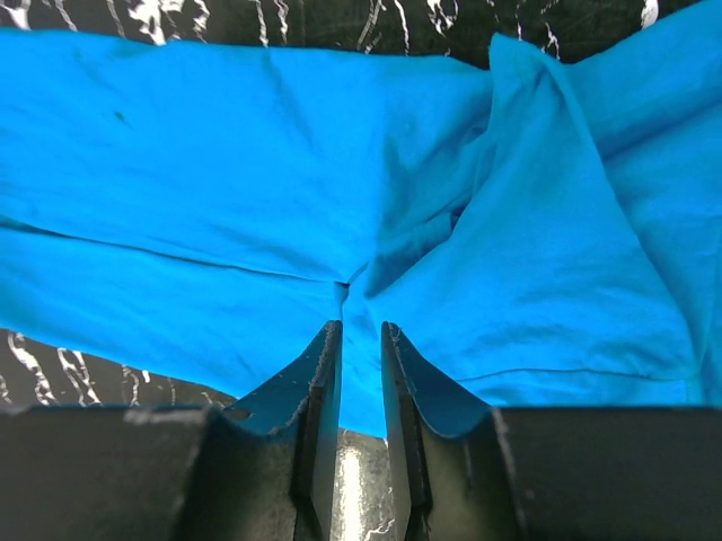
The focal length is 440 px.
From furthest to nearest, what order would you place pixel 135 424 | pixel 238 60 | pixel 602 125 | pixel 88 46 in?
pixel 88 46, pixel 238 60, pixel 602 125, pixel 135 424

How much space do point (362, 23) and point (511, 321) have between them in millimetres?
172

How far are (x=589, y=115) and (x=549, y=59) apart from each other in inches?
1.15

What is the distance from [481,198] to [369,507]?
9.11 inches

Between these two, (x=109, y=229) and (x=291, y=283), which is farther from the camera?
(x=109, y=229)

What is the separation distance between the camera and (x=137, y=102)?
0.868 ft

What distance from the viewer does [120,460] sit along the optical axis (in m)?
0.03

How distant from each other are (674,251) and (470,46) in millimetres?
136

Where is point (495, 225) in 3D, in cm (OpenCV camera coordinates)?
(6.4, -2.4, 21.6)

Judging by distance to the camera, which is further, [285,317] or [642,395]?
[285,317]

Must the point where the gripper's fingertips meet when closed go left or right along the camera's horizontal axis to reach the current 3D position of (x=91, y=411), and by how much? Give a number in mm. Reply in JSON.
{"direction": "left", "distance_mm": 20}

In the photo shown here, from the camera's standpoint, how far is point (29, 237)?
1.072 feet

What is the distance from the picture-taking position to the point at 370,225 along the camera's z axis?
0.24m

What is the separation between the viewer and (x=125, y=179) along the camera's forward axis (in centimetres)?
28.5

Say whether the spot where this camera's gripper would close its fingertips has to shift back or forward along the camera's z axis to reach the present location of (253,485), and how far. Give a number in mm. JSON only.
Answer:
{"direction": "back", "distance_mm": 104}

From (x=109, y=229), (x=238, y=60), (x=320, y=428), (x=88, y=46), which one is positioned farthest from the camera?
(x=109, y=229)

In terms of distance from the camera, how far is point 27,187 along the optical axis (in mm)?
311

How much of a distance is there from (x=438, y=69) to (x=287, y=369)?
160 millimetres

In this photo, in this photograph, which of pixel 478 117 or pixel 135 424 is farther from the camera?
pixel 478 117

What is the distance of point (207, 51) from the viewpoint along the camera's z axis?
0.24m

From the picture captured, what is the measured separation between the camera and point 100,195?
11.60 inches

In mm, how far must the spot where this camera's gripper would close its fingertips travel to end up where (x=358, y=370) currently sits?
128

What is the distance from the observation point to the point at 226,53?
0.783 feet

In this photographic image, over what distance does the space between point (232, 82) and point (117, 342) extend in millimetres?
216

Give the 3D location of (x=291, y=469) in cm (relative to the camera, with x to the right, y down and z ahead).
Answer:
(-0.9, 2.3, 5.1)

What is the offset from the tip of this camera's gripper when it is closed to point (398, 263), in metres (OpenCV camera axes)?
(0.020, -0.026, 0.088)

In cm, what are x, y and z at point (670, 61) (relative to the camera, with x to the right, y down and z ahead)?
(11.8, -8.3, 16.9)
